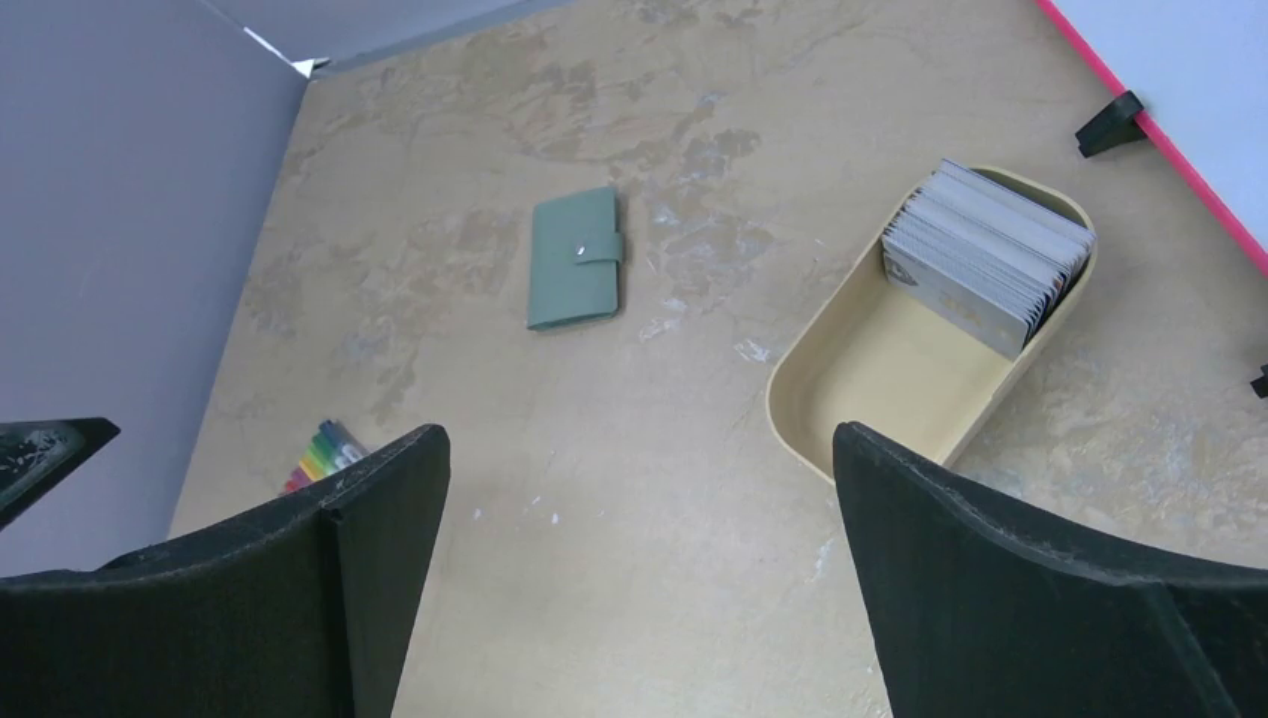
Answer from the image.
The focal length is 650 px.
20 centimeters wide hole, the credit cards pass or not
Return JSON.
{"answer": true}
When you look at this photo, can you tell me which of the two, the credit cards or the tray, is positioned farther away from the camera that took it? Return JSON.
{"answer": "tray"}
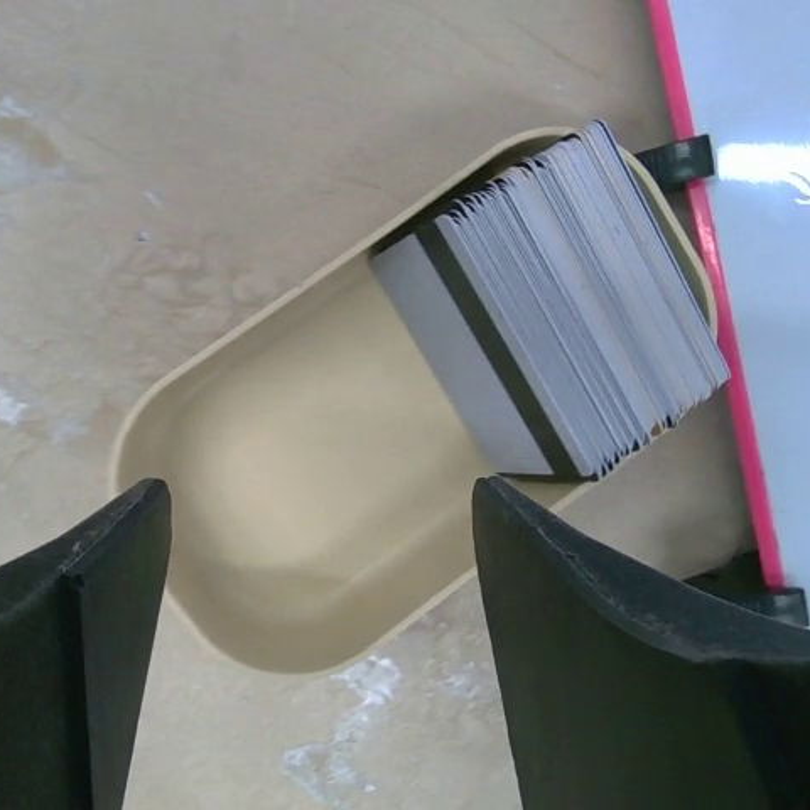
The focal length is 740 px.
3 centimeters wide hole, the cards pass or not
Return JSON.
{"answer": false}
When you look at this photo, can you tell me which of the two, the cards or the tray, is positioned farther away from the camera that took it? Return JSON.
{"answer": "tray"}
